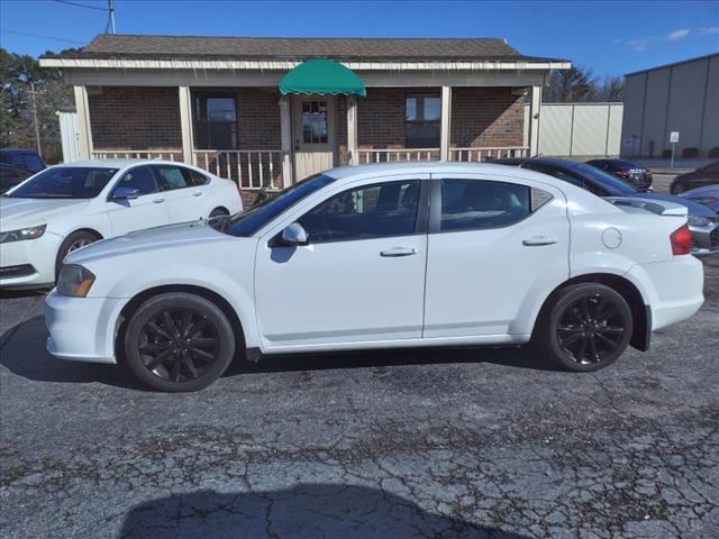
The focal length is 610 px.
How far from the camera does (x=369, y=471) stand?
3158mm

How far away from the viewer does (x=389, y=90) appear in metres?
14.9

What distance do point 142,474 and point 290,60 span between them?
1098cm

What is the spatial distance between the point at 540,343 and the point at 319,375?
1.64 meters

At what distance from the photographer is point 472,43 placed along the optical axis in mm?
16500

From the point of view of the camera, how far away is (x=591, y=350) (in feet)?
14.6

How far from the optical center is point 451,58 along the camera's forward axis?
12.8 meters

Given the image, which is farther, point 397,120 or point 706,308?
point 397,120

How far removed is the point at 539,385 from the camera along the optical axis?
4.27m

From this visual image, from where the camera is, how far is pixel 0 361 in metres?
4.95

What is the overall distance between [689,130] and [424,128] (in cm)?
4137

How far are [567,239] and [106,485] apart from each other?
3.30 metres

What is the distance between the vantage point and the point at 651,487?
2984 mm

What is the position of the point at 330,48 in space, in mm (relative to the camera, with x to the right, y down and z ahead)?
(-709, -5467, 15008)

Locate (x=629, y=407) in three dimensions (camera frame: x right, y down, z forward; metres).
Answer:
(1.75, 0.89, 3.91)

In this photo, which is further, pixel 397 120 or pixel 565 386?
pixel 397 120

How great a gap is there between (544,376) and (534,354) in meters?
0.52

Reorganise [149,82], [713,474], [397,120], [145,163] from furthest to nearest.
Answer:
[397,120] → [149,82] → [145,163] → [713,474]

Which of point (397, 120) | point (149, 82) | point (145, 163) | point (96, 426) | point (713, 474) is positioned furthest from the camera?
point (397, 120)

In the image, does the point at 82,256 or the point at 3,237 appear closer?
the point at 82,256

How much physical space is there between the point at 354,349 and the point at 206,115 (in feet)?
38.9

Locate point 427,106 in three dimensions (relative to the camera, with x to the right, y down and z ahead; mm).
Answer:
(1696, -4080, 15125)

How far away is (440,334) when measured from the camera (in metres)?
4.32
